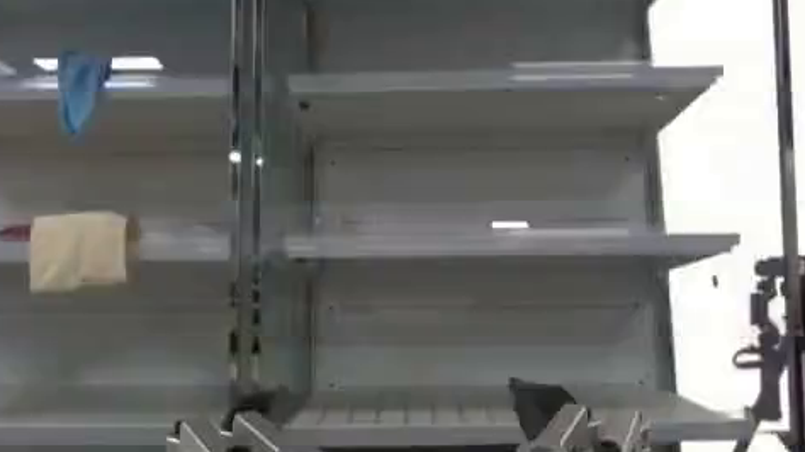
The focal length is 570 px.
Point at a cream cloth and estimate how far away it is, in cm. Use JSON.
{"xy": [75, 242], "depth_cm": 111.6}
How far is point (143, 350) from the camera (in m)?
1.474
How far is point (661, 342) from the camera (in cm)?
143.4
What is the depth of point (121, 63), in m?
1.575
